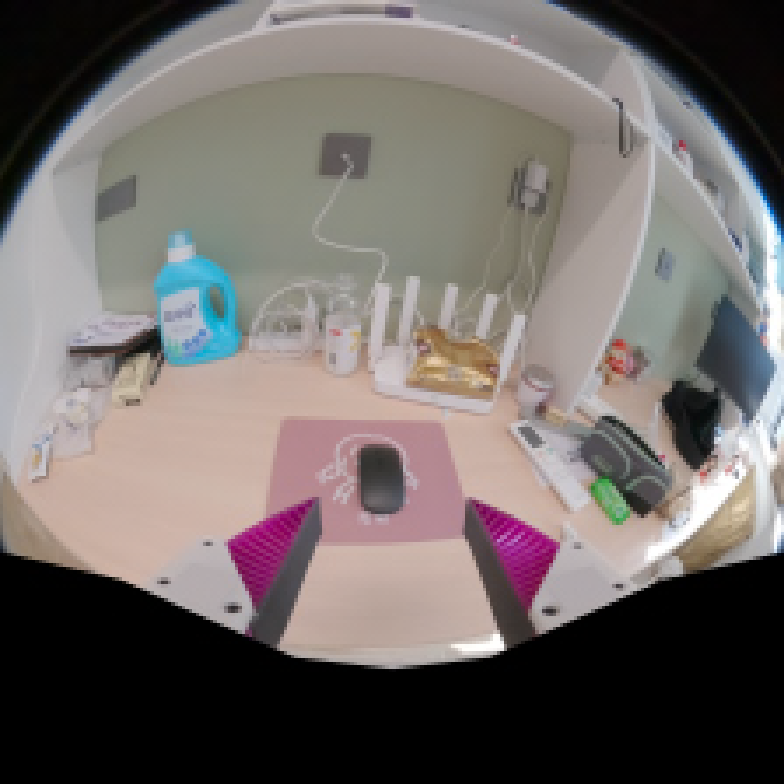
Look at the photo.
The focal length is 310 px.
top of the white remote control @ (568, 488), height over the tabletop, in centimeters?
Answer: It reaches 2.3 centimeters.
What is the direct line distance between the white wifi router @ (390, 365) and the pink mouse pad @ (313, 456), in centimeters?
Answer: Around 23.3 centimeters, point to point.
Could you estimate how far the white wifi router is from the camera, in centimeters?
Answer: Roughly 56.9 centimeters.
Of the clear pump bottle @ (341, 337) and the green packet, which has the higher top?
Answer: It's the clear pump bottle.
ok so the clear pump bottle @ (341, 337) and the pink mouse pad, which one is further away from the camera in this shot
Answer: It's the clear pump bottle.
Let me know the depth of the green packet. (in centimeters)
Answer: Approximately 38.7 centimeters.
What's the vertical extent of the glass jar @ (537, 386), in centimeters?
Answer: I'd say 7.2 centimeters.
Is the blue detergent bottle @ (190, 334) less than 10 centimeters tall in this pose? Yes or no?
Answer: no
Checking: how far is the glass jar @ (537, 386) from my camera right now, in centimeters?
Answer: 53.5 centimeters from the camera.
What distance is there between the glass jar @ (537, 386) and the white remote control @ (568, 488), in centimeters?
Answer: Close to 20.9 centimeters.
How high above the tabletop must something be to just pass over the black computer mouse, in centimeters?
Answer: Its top is 3.2 centimeters up.
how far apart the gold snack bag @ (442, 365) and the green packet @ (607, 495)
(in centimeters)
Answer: I'd say 36.4 centimeters.
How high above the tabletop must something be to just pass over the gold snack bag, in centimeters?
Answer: Its top is 11.6 centimeters up.
